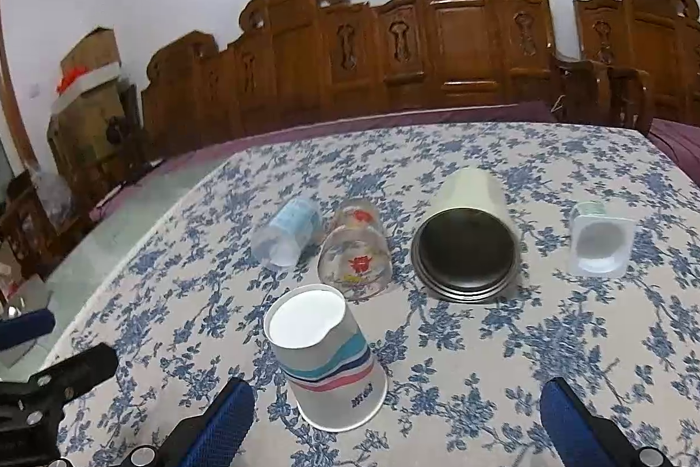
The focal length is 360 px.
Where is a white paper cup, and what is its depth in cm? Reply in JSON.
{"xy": [330, 362], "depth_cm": 19.8}
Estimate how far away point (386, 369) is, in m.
0.270
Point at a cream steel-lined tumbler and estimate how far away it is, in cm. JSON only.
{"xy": [468, 240], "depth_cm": 31.1}
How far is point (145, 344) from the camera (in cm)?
32.7
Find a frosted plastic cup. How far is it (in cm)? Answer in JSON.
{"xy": [286, 235], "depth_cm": 36.4}
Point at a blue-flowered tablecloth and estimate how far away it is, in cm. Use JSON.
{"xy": [657, 356], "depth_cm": 22.7}
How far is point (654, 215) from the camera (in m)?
0.369
